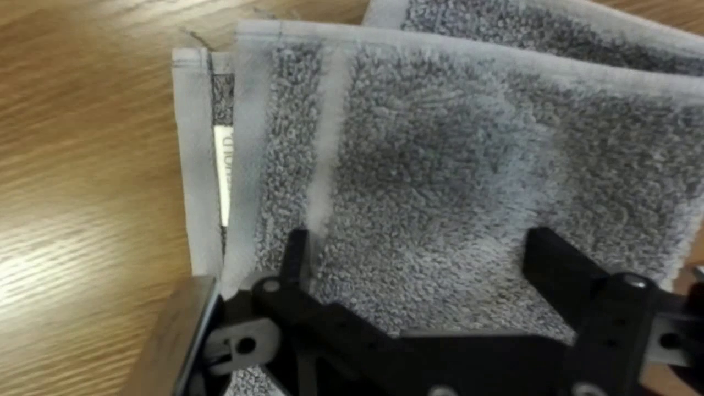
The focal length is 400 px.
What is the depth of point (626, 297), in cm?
10.6
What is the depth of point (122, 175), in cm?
15.8
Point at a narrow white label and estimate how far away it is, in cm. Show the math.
Pixel: (222, 170)
Endpoints: (223, 125), (223, 226)
Apparent span = 226 − 125 = 101 px
Actual span ≈ 3.9 cm
Distance = focal length × actual span ÷ apparent span = 400 × 3.9 ÷ 101 = 15.4 cm
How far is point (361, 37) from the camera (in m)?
0.139
